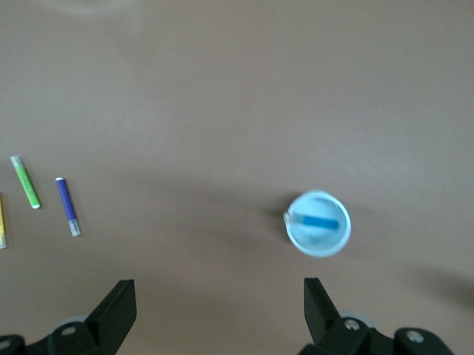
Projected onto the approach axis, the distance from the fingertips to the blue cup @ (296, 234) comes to 30.3 cm.
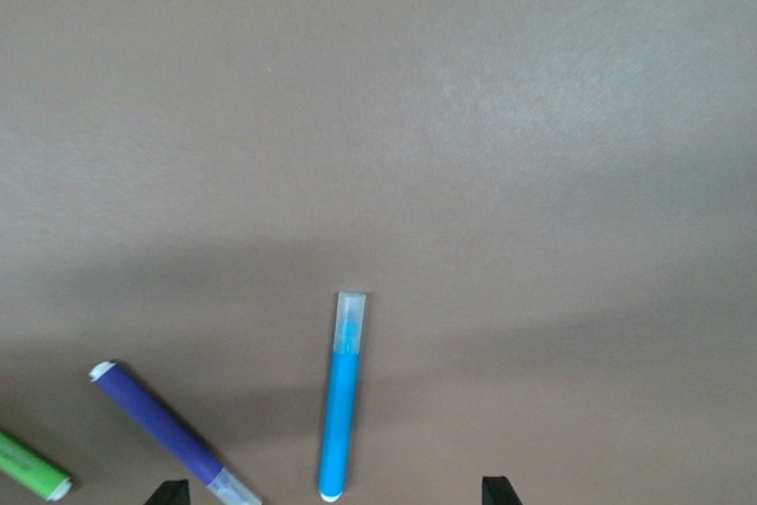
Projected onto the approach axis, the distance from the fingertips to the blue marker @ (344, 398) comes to 12.9 cm.
